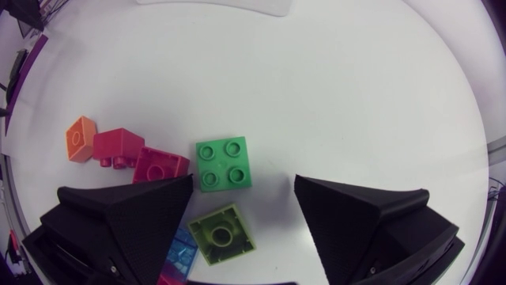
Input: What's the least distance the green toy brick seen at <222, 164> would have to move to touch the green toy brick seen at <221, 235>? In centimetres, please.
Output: 0.9 cm
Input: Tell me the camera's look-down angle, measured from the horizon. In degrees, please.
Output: 77°
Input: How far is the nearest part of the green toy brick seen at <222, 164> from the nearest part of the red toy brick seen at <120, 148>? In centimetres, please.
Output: 4.6 cm
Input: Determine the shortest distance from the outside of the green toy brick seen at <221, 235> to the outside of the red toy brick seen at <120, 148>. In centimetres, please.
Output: 5.6 cm
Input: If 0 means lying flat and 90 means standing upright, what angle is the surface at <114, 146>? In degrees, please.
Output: 1°
